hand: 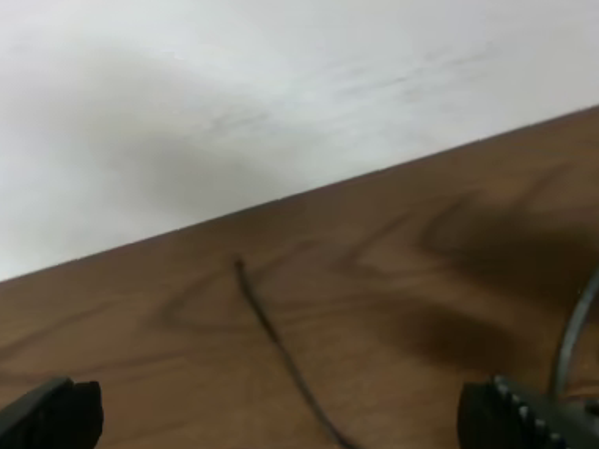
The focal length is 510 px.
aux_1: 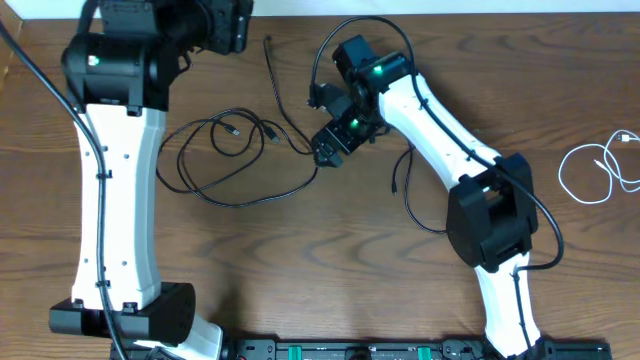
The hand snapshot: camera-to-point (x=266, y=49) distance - 41 centimeters.
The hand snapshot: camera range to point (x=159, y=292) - 54 centimeters.
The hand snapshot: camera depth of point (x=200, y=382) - 50 centimeters.
